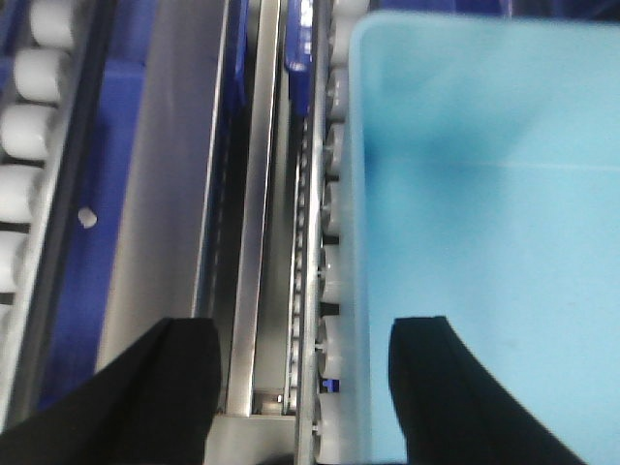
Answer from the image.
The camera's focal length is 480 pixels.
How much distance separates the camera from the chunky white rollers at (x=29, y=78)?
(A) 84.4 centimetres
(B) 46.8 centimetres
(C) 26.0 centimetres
C
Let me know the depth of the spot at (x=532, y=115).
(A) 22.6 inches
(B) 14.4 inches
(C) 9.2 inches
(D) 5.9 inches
C
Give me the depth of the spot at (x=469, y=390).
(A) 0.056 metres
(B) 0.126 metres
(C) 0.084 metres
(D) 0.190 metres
C
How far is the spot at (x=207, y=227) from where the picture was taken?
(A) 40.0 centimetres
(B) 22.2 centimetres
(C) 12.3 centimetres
B
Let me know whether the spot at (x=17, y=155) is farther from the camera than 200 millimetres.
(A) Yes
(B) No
A
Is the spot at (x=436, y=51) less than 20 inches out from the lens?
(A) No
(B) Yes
B
